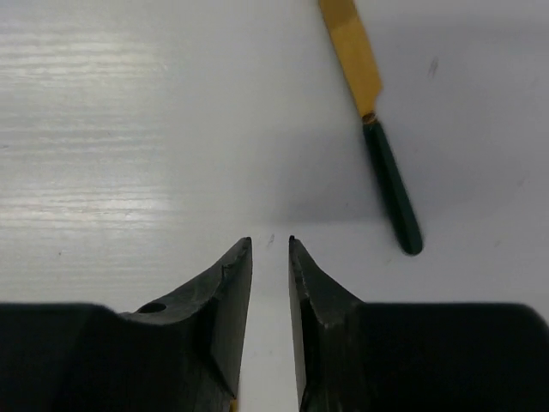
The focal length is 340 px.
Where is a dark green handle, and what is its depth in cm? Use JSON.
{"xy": [393, 190], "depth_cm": 17.6}
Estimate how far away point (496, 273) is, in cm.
21.3
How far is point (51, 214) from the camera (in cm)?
16.1
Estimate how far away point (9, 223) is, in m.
0.160
